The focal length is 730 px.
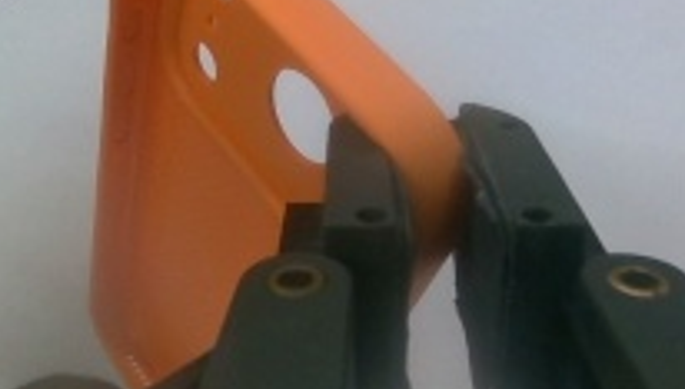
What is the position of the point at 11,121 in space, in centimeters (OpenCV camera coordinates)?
(-19.2, -4.3, 42.0)

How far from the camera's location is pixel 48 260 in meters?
0.342

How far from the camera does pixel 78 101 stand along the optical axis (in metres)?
0.417

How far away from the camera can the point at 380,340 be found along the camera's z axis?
0.245ft

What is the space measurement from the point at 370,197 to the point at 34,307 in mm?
288

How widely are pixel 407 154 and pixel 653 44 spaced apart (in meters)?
0.292

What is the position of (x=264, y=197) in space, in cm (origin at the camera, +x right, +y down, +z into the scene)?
(-1.4, 0.0, 13.1)

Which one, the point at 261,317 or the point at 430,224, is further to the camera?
the point at 430,224

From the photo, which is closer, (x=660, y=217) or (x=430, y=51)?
(x=660, y=217)

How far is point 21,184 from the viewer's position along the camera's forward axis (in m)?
0.382

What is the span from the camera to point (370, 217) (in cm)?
7.5

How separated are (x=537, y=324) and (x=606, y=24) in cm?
31.3

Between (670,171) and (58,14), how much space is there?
1.307ft

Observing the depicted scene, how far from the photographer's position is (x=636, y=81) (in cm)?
32.3

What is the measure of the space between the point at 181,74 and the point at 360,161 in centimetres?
6.7

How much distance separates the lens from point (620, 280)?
0.066 meters

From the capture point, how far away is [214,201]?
0.150 m

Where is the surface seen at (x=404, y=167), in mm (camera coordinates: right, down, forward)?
(7, -3, 86)

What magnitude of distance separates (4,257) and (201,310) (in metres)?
0.210

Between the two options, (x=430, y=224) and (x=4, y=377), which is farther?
(x=4, y=377)

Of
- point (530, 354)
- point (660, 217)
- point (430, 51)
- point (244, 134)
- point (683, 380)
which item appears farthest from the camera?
point (430, 51)

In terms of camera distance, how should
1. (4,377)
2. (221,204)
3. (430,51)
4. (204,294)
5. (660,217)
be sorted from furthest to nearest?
(430,51), (4,377), (660,217), (204,294), (221,204)

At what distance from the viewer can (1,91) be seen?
443 millimetres
